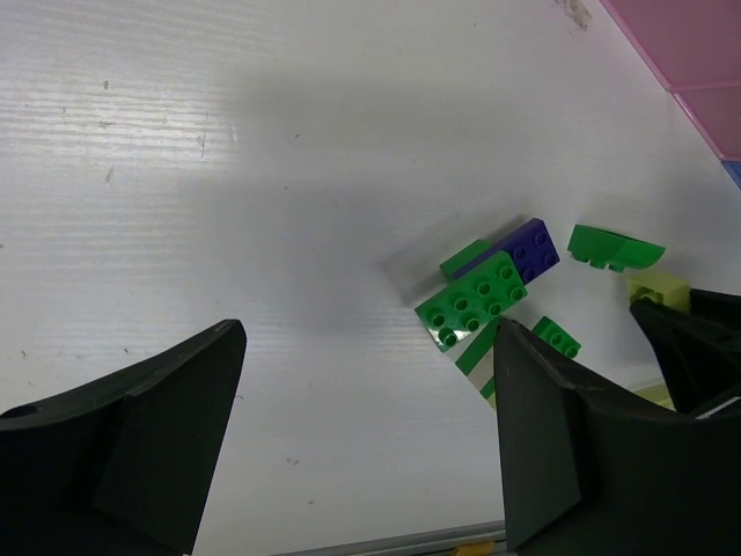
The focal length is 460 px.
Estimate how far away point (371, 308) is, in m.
0.292
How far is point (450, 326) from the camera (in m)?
0.266
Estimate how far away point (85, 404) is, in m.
0.077
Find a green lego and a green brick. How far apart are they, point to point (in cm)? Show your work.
Green lego: at (477, 298), depth: about 26.4 cm
Green brick: at (570, 344), depth: about 28.2 cm
Difference in the image plane: about 6.9 cm
Depth difference = 28.2 - 26.4 = 1.8 cm
Total distance = sqrt(difference in the image plane^2 + depth difference^2) = sqrt(6.9^2 + 1.8^2) = 7.1 cm
